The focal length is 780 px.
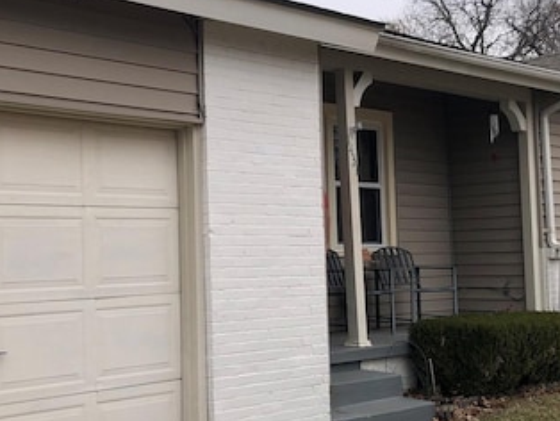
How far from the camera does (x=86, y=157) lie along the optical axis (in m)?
4.60

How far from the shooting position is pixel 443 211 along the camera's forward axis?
911cm

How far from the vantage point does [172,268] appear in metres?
5.00

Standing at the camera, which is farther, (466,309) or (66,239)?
(466,309)

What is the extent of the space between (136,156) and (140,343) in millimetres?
1170

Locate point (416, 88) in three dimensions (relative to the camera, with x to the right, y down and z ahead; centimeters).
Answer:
(139, -126, 831)

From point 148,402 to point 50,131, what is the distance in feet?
5.79

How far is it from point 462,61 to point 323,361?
130 inches

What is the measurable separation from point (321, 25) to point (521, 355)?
3646 millimetres

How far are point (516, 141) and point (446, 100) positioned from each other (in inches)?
36.8

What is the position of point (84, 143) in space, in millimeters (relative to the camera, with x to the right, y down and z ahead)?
(-1169, -401, 4601)

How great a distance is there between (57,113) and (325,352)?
8.34ft

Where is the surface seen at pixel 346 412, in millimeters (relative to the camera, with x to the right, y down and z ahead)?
(494, 1519, 5915)

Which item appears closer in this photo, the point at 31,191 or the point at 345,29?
the point at 31,191

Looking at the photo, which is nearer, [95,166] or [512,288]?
[95,166]

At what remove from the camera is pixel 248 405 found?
508 centimetres

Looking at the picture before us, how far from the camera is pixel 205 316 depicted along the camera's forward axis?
492 centimetres

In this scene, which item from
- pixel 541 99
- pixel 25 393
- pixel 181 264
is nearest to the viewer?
pixel 25 393

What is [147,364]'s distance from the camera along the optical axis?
4.80 m

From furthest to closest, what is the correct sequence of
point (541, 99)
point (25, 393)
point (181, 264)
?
point (541, 99), point (181, 264), point (25, 393)

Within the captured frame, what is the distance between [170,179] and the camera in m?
5.03

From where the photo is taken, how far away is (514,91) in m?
8.54

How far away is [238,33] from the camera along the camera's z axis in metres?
5.26
